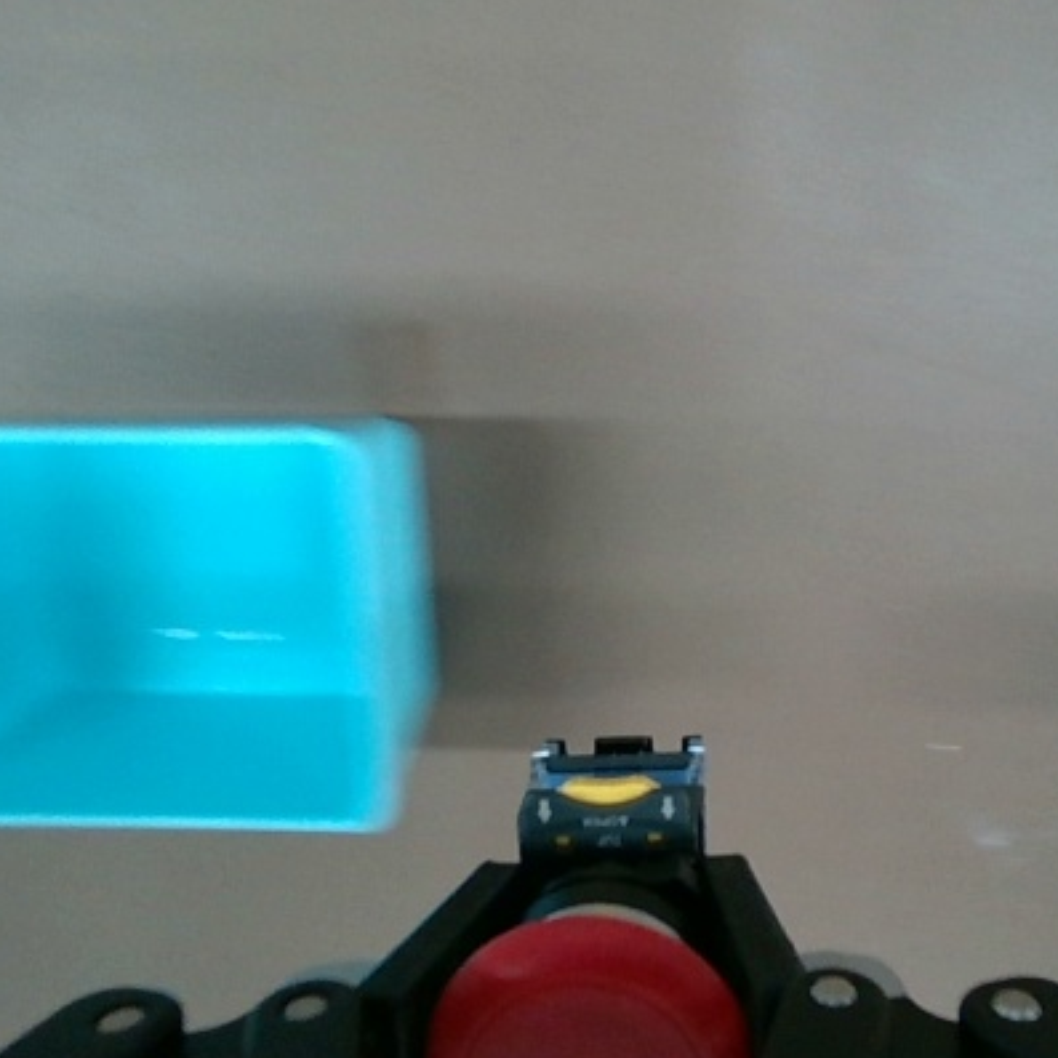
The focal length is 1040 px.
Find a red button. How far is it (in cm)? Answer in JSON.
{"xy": [582, 1035], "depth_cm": 11.0}
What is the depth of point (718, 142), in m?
0.297
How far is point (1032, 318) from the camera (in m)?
0.306
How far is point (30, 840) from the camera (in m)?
0.359
